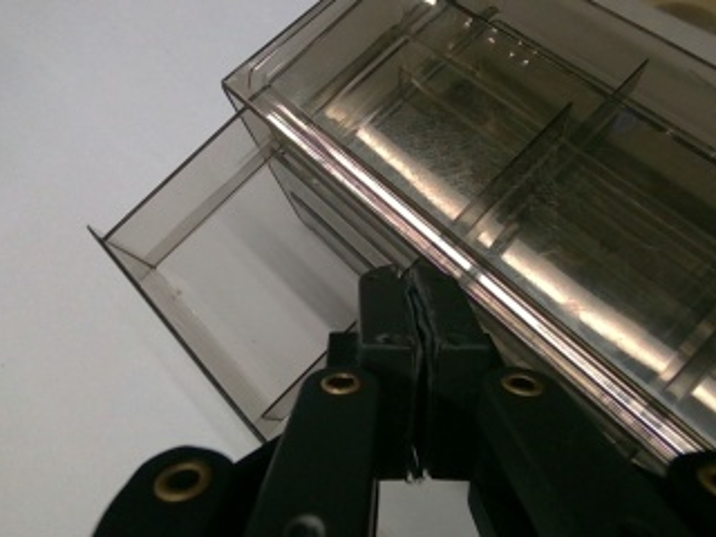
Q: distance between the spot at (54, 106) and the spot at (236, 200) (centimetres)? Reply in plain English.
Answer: Best guess: 15.2 cm.
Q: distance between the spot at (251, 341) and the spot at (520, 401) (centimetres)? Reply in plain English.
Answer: Best guess: 18.1 cm.
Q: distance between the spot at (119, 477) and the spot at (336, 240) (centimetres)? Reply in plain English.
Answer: Best guess: 14.8 cm.
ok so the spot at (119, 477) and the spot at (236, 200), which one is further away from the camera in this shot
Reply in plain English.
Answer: The spot at (236, 200) sits farther back.
